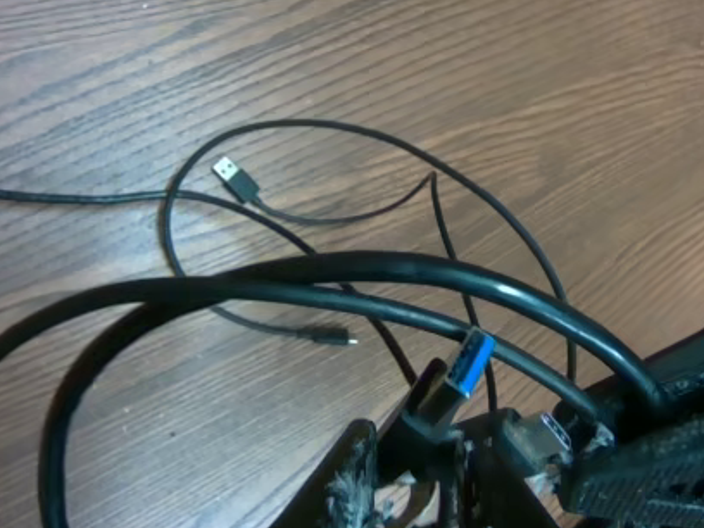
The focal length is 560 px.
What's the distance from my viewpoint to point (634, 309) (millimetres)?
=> roughly 521 millimetres
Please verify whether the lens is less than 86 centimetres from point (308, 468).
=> yes
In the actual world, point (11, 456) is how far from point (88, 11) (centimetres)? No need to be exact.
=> roughly 25 centimetres
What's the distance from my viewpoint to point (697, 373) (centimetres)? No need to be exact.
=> roughly 9 centimetres
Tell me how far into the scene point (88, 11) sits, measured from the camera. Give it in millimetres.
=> roughly 339 millimetres
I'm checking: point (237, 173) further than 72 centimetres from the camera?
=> no
